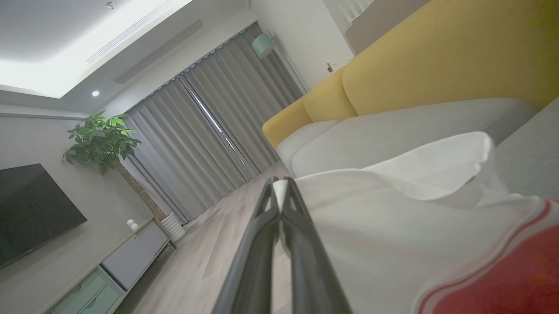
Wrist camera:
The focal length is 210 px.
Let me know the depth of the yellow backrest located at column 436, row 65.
The yellow backrest located at column 436, row 65 sits 74 centimetres from the camera.
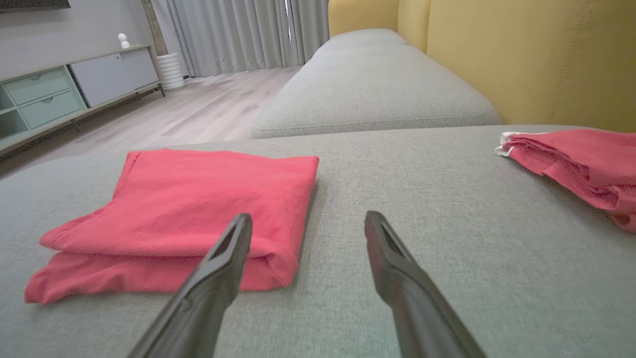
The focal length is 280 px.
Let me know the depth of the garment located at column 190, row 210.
The garment located at column 190, row 210 sits 21 centimetres from the camera.
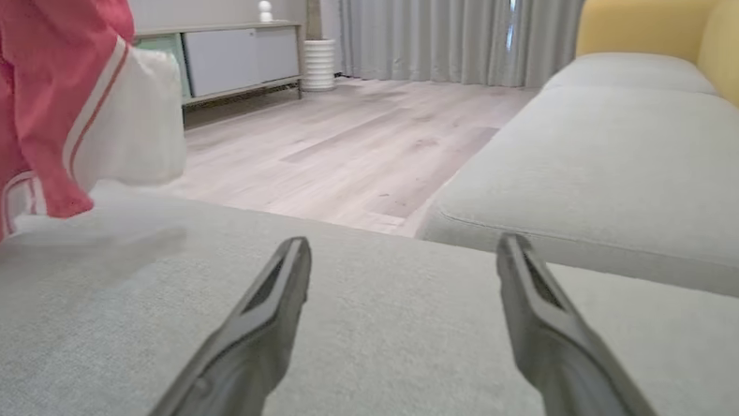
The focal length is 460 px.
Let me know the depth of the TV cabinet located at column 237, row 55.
The TV cabinet located at column 237, row 55 sits 261 centimetres from the camera.
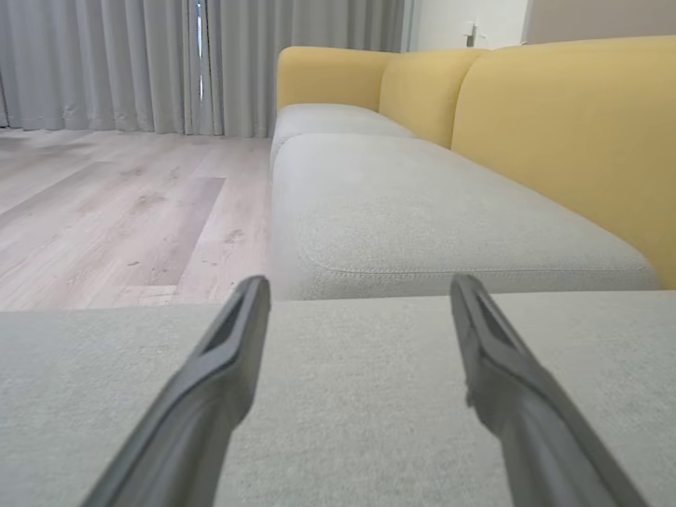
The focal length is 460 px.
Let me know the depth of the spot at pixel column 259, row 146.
The spot at pixel column 259, row 146 sits 318 centimetres from the camera.
